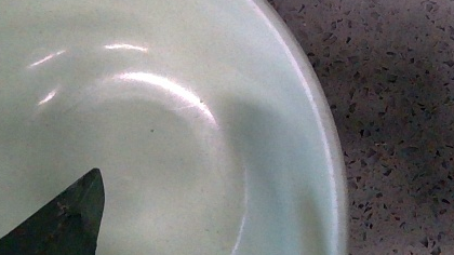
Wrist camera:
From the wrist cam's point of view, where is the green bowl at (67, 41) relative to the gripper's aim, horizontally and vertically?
Left by 2.4 inches and up by 0.5 inches
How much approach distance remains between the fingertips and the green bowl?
1.9 inches
